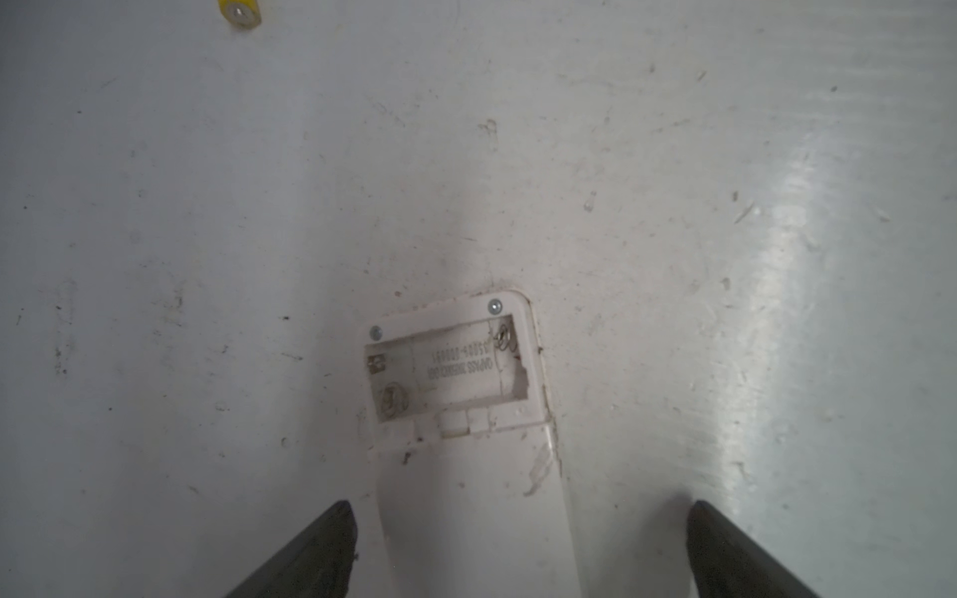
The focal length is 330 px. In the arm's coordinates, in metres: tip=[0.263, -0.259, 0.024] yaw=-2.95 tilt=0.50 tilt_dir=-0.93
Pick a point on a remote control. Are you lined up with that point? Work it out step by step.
Remote control: at (455, 414)
Where the gripper would land: (512, 521)
Error right in the image ≈ -0.017 m
Error up in the image ≈ 0.027 m
Image right, in the arm's axes = (cos(yaw), sin(yaw)) = (cos(-2.95), sin(-2.95)) = (-0.982, -0.190)
Image up, in the arm's axes = (-sin(yaw), cos(yaw)) = (0.190, -0.982)
Move = error right · image right + error up · image up = -0.017 · (-0.982, -0.190) + 0.027 · (0.190, -0.982) = (0.022, -0.023) m
Target = tip + move = (0.263, -0.259) + (0.022, -0.023) = (0.285, -0.282) m
Length of the move = √(0.022² + (-0.023)²) = 0.032 m
Lined up (within 0.02 m)? 0.032 ≥ 0.02, so no
